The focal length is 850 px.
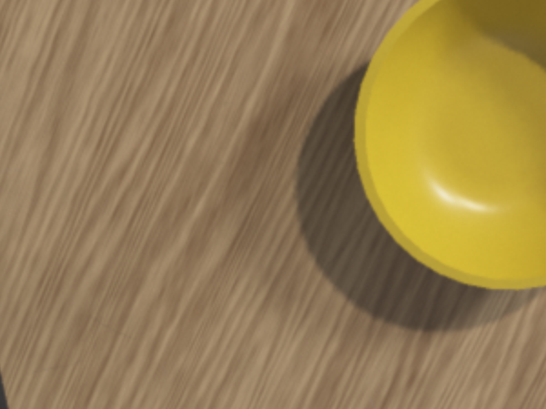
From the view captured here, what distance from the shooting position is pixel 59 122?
0.263 metres

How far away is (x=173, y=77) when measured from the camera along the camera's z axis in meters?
0.258

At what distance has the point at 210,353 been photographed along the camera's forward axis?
27.4 cm

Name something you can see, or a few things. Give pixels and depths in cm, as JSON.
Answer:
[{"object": "bowl", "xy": [515, 126], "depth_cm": 25.0}]

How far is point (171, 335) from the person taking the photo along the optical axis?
0.274 meters

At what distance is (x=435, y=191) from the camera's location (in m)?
0.253

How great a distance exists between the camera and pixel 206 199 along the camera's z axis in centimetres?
26.5

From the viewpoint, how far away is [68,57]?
0.259 meters
